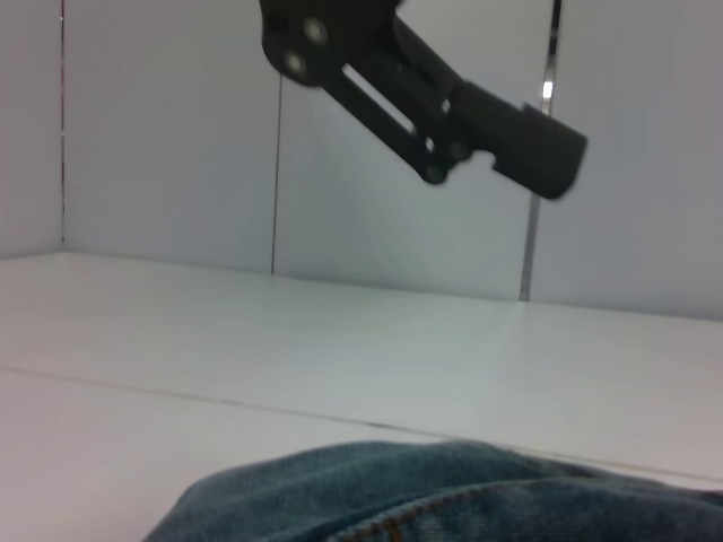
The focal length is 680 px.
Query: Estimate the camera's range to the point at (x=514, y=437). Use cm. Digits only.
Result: 46
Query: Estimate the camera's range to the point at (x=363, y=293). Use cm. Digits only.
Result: 96
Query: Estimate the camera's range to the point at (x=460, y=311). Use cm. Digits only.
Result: 88
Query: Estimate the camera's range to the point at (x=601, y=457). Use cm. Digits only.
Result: 43
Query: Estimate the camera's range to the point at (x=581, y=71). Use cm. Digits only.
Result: 92
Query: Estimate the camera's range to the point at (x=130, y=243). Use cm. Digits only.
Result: 112
